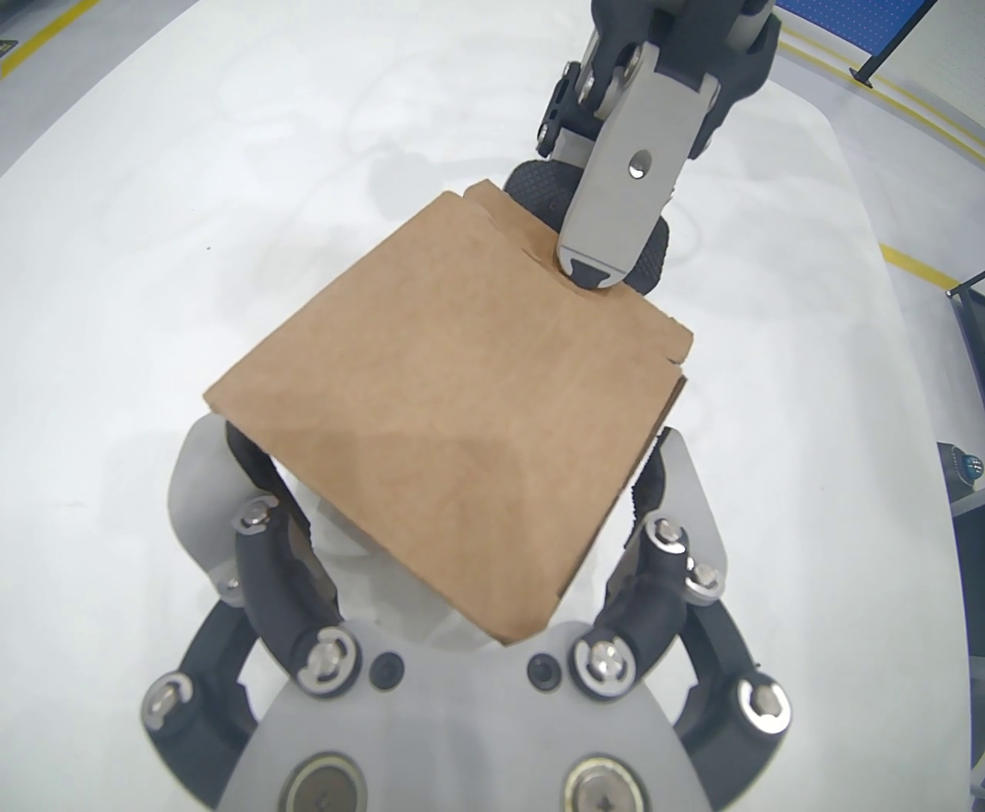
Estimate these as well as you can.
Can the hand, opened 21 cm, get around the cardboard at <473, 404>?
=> yes
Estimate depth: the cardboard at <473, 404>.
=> around 8.9 cm
